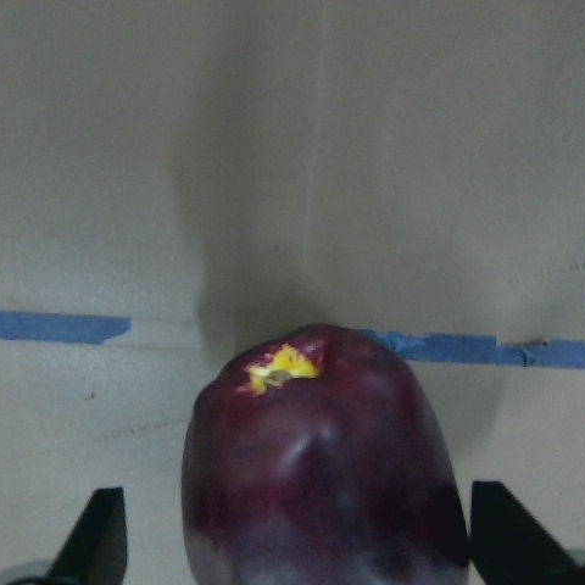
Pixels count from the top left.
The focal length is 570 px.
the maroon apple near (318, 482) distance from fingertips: 3.9 centimetres
